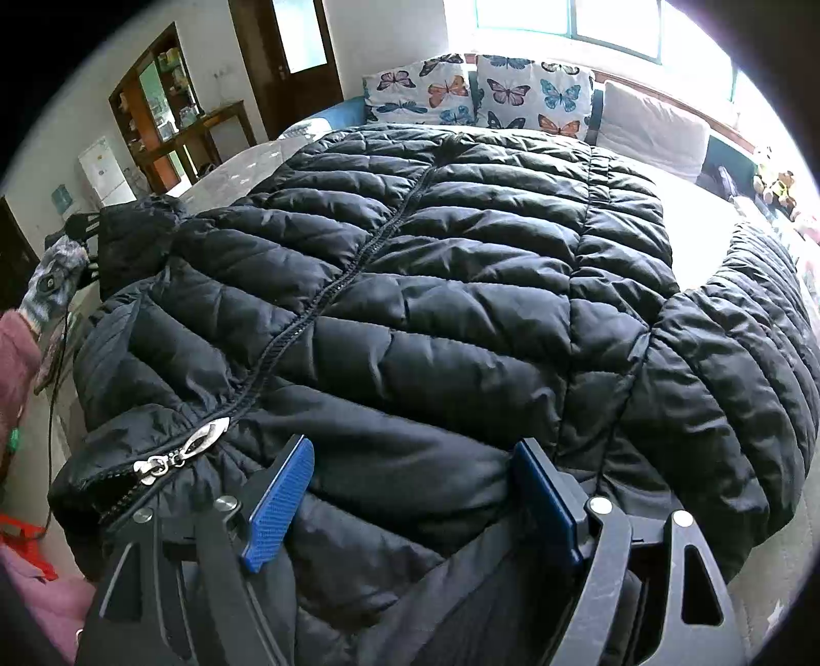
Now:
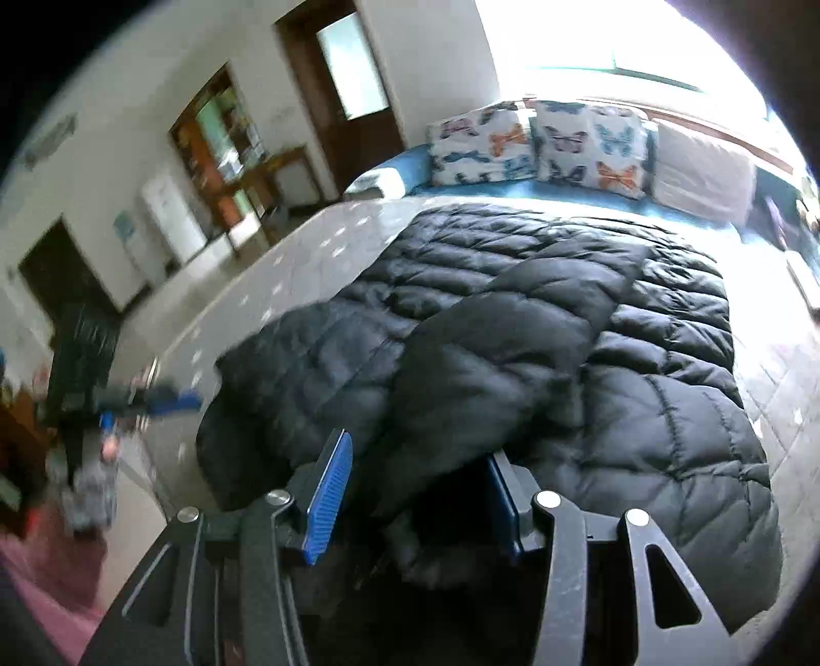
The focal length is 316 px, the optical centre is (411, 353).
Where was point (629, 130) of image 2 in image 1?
[575, 88]
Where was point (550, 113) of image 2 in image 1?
[493, 67]
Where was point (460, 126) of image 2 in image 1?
[399, 78]
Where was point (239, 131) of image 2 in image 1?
[179, 90]
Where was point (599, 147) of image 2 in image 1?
[543, 101]
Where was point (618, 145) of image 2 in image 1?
[562, 101]
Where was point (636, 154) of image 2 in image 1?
[581, 110]
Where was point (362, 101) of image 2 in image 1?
[304, 57]
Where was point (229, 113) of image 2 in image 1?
[171, 73]
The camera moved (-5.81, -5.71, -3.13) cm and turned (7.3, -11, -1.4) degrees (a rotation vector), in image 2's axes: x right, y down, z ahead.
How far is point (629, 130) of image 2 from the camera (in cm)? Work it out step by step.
Same point in image 1: (575, 88)
Lens distortion: too large to triangulate
Depth by eye ~ 101.0 cm
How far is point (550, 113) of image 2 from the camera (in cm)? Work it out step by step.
Same point in image 1: (493, 67)
Lens distortion: too large to triangulate
Depth by eye ~ 120.3 cm
